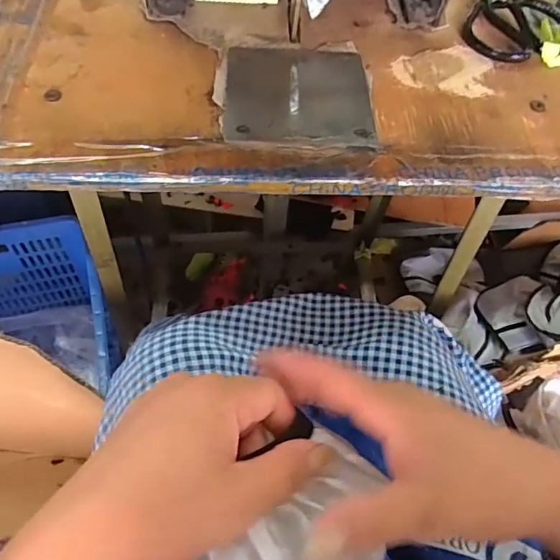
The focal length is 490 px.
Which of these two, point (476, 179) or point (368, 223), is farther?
point (368, 223)

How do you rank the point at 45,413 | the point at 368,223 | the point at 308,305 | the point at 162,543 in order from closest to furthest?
the point at 162,543
the point at 308,305
the point at 45,413
the point at 368,223

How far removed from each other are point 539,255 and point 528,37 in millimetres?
877

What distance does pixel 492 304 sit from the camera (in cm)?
114.5

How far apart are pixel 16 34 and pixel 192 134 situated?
0.731ft

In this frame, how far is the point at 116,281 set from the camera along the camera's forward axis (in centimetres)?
56.7

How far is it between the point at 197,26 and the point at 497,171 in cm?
31.4

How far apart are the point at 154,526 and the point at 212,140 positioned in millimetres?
288

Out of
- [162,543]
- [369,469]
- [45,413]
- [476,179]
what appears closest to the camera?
[162,543]

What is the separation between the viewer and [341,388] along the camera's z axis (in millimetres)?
246

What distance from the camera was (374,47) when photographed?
0.483 metres

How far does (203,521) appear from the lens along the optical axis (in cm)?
20.7

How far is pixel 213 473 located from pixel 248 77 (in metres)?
0.350

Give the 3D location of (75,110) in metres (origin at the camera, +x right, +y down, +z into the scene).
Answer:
(-0.169, -0.140, 0.402)

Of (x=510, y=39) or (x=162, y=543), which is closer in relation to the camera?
(x=162, y=543)

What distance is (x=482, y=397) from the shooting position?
51.8 cm

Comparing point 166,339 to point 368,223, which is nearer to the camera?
point 166,339

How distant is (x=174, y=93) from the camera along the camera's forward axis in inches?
16.56

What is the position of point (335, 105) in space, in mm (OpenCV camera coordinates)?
(48, -151, 425)

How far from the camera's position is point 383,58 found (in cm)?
47.3

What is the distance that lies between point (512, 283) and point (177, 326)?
38.61 inches

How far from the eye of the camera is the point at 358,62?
1.527ft

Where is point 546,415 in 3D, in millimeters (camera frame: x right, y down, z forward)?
(342, 173, 641)
